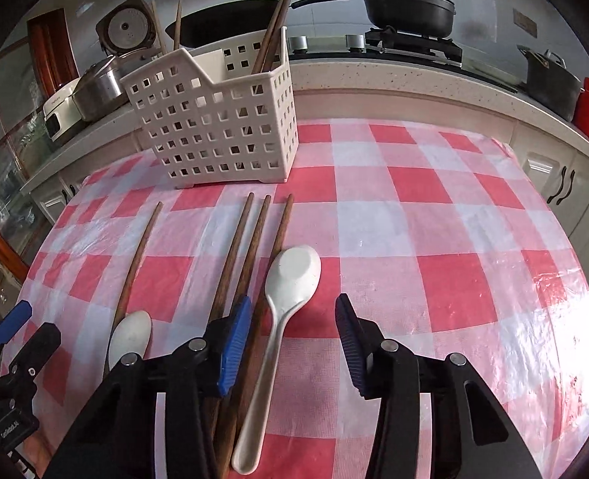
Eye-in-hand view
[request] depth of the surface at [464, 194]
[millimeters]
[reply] 188 mm
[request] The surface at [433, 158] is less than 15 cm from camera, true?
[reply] no
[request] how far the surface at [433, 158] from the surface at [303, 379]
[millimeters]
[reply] 264 mm
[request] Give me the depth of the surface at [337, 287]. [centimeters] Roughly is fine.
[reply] 15 cm
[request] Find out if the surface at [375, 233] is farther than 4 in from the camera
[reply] yes
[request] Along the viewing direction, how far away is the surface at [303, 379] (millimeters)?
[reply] 111 mm
